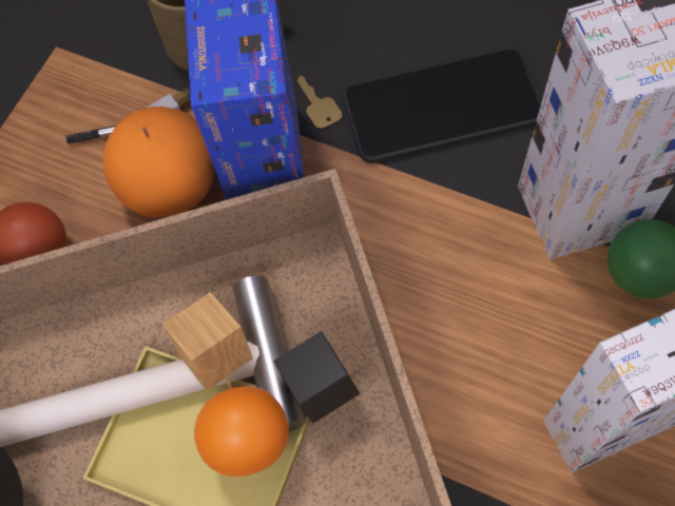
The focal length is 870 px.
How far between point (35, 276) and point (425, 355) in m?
0.282

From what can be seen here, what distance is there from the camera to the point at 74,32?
2.500 ft

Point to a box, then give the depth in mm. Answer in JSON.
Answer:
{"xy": [603, 125], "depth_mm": 480}

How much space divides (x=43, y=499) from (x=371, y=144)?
35.6 centimetres

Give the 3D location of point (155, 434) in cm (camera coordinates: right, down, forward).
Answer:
(-12.8, 12.8, 60.7)

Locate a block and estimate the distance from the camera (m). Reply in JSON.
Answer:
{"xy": [208, 341], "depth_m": 0.566}

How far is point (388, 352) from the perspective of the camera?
1.828ft

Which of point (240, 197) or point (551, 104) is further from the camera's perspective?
point (240, 197)

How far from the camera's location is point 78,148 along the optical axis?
28.06 inches

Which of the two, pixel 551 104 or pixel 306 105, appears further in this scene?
pixel 306 105

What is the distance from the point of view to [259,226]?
63.8 centimetres

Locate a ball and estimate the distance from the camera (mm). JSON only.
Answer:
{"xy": [643, 258], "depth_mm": 589}

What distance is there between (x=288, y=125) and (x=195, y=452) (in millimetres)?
234

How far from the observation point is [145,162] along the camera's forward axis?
0.617 m

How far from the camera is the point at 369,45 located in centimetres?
73.8

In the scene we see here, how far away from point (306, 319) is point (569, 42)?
271mm

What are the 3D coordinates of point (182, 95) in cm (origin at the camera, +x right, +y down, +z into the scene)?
(-12.7, -13.0, 71.3)

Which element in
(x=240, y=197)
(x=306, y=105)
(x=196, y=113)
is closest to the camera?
(x=196, y=113)

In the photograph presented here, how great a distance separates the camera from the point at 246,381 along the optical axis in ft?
2.041

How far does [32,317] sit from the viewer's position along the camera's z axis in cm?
65.1
